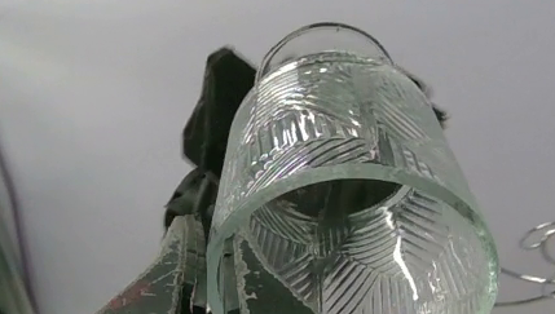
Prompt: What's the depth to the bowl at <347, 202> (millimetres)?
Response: 167

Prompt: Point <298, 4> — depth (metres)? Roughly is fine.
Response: 0.76

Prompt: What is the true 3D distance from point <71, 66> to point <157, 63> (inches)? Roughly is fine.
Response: 5

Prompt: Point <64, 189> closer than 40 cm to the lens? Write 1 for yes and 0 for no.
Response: 0

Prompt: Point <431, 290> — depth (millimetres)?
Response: 148

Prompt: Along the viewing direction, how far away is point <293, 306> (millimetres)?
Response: 88

